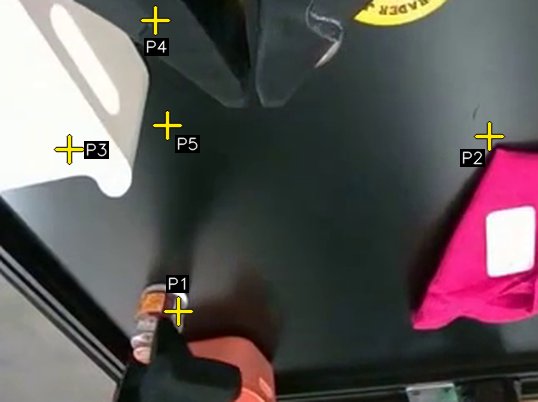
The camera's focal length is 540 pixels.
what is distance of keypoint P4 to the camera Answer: about 6.9 cm
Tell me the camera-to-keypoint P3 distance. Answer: about 31.7 cm
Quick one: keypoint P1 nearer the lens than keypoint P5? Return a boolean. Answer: false
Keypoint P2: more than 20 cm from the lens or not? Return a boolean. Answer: true
